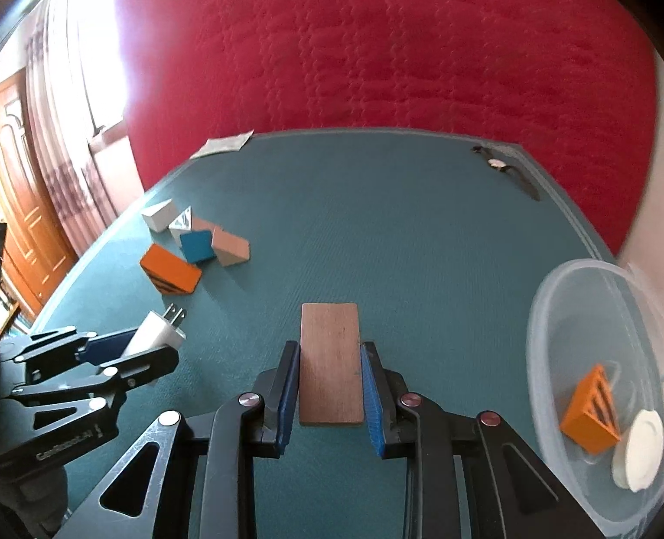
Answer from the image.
The estimated depth of the flat brown wooden block at (330, 362) from the camera is 4.6 inches.
The depth of the charger at (156, 332) is 5.4 inches.
The camera is separated from the bowl at (557, 297) by 5.6 inches.
